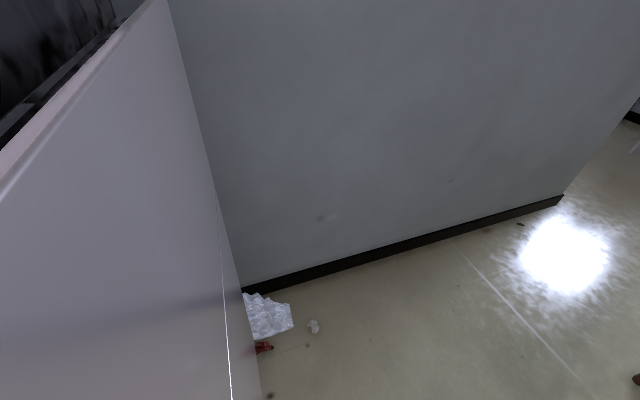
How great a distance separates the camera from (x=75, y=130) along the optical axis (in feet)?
0.293

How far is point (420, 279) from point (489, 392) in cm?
46.5

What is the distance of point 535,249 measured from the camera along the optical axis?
58.44 inches

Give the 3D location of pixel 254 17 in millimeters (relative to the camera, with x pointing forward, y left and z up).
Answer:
(577, 135, 375)

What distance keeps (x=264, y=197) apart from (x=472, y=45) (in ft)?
2.493

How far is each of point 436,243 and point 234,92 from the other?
49.58 inches

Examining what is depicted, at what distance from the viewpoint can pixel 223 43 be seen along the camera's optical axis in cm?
58.6

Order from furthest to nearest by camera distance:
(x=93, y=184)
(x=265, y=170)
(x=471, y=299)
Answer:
(x=471, y=299) → (x=265, y=170) → (x=93, y=184)

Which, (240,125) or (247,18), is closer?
(247,18)

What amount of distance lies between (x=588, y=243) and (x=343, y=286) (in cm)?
139.9

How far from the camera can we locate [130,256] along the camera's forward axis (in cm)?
11.3

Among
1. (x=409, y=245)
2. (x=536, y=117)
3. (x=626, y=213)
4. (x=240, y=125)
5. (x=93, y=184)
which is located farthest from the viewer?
(x=626, y=213)

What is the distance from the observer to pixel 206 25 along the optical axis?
0.556 meters

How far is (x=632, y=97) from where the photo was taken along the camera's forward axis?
130.4cm

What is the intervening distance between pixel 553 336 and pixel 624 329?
0.329 m

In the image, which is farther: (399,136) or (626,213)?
(626,213)

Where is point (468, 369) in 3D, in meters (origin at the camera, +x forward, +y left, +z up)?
(1.029, -0.545, -0.622)

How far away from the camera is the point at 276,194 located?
897mm

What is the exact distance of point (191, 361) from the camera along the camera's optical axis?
0.172 meters

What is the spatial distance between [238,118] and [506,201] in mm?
1470

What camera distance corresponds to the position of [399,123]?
0.895 m

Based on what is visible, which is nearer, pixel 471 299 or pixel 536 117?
pixel 536 117

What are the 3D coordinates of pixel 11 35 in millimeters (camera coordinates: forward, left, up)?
(163, 179, 96)
